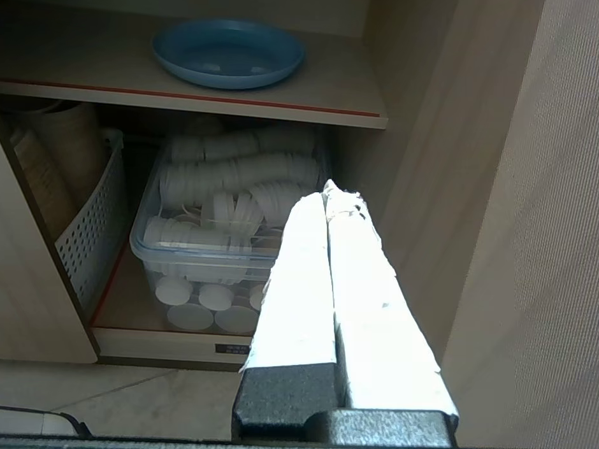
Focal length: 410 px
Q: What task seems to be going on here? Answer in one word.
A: Reaching
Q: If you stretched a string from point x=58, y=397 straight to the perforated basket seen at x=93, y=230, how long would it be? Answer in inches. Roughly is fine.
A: 12 inches
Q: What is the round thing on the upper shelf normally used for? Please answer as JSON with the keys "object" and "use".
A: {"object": "blue plate", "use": "serving or holding food"}
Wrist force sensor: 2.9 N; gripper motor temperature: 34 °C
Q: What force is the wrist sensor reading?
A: The wrist force sensor reads 2.9 N.
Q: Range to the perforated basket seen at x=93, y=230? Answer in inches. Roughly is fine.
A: 27 inches
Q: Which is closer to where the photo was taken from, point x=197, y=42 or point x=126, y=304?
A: point x=197, y=42
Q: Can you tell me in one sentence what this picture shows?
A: A gripper with two white-wrapped fingers points into an open wooden cabinet that holds a blue dish on a shelf and a clear container full of white items below it.
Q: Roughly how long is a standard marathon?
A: About 42.2 kilometres
